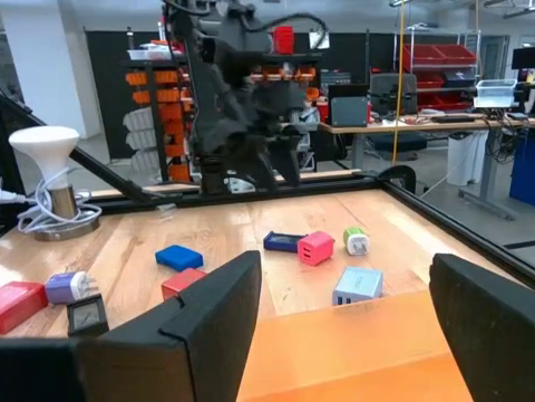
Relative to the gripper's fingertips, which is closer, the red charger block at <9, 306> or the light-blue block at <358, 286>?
The light-blue block.
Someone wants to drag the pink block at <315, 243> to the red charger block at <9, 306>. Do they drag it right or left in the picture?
Left.
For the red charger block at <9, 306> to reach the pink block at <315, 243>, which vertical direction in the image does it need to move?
Up.
